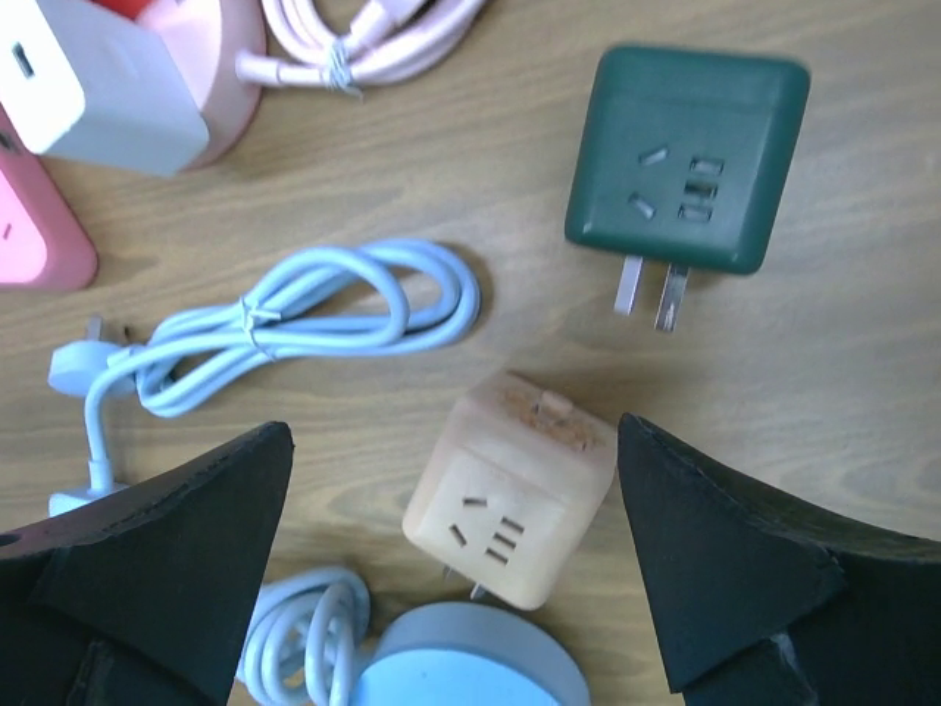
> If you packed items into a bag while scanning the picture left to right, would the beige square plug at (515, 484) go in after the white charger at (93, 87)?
Yes.
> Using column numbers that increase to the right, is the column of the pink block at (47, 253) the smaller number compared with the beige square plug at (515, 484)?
Yes.
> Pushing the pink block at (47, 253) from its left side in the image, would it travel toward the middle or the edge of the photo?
The middle.
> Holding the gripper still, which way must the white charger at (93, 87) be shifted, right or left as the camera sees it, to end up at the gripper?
Right.
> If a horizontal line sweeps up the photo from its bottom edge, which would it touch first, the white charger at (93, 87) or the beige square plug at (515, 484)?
The beige square plug.
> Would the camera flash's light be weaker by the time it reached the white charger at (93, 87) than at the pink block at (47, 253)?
No.
